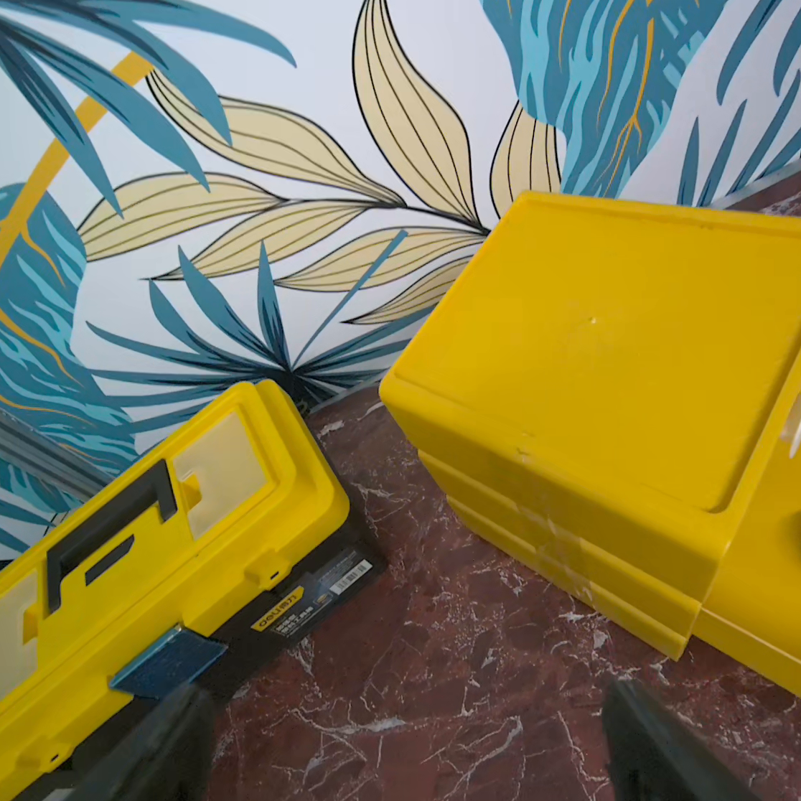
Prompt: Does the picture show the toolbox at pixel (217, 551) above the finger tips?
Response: yes

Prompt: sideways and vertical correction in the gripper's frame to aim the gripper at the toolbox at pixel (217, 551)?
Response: left: 137 millimeters, down: 146 millimeters

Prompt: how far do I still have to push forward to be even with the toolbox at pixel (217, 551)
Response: 213 millimeters

